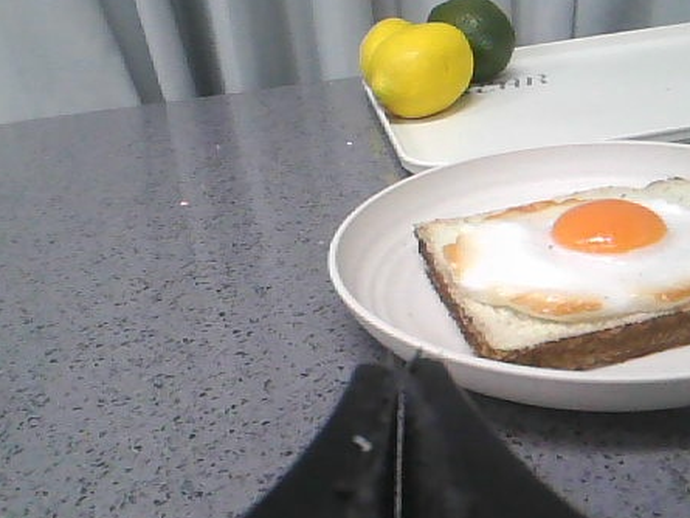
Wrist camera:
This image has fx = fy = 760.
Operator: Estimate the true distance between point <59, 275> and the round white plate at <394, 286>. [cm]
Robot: 17.6
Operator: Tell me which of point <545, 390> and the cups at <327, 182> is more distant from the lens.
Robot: Not in this picture
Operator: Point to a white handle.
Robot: Not found
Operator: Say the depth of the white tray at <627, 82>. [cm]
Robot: 54.7
